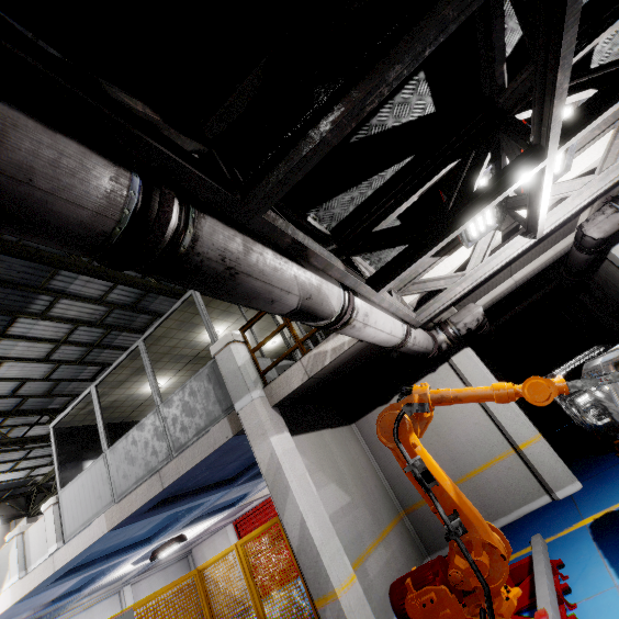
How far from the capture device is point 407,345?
5.17 metres

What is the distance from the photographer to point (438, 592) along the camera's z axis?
279 cm

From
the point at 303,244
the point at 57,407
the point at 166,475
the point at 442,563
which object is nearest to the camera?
the point at 303,244

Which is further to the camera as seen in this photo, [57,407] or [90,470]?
[57,407]

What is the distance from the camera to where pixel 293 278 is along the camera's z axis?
2.42 metres

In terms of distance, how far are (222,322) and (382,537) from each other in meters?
6.21

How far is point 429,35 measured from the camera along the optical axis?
1528 mm

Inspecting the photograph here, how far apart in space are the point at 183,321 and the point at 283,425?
404 centimetres

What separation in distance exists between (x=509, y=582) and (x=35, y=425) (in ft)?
49.4

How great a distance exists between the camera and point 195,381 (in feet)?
24.5

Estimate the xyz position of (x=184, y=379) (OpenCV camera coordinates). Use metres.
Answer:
(-3.91, 2.18, 11.30)

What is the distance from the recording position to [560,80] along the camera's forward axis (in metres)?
2.21

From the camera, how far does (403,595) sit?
2946 mm

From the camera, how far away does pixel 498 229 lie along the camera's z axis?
493 centimetres

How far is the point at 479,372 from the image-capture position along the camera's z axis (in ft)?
25.7

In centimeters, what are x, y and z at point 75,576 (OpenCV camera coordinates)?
(-645, 736, 1020)

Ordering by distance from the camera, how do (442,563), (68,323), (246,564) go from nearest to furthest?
(442,563) < (246,564) < (68,323)

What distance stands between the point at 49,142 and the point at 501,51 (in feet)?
10.0

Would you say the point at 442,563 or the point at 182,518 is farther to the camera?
the point at 182,518

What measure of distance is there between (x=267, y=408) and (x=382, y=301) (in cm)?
343

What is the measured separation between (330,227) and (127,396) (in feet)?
30.8

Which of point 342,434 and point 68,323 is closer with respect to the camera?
point 342,434

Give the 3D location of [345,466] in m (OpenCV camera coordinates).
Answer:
(0.78, 3.38, 7.70)
